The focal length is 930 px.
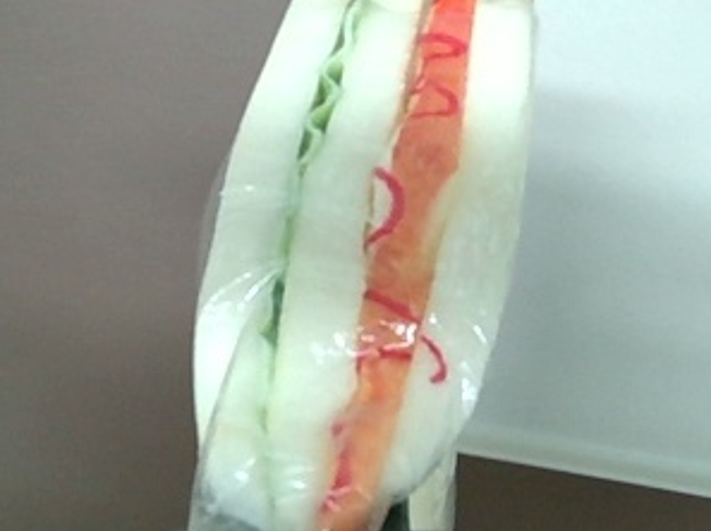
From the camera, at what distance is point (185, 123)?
39.8 cm

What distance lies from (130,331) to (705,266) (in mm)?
255

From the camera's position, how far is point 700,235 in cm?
38.3

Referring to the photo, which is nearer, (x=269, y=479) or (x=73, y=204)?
(x=269, y=479)

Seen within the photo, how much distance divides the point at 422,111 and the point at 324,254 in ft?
0.096

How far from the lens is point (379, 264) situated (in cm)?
13.6

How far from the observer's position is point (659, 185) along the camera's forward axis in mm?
379

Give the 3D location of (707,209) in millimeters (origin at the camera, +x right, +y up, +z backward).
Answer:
(147, 24, -380)

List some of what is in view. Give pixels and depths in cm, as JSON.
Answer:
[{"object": "plastic-wrapped triangular sandwich", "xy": [365, 302], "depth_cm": 13.4}]

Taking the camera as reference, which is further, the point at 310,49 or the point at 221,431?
the point at 310,49

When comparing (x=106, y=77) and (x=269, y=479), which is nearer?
(x=269, y=479)

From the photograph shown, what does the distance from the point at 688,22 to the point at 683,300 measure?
0.117 metres

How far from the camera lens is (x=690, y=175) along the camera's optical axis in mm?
376

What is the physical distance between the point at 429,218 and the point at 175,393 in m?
0.320

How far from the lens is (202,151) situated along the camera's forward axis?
1.315 feet

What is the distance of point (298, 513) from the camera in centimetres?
12.6

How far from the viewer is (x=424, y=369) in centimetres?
13.1

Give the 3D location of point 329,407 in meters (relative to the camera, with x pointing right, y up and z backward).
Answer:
(-0.003, -0.019, -0.129)
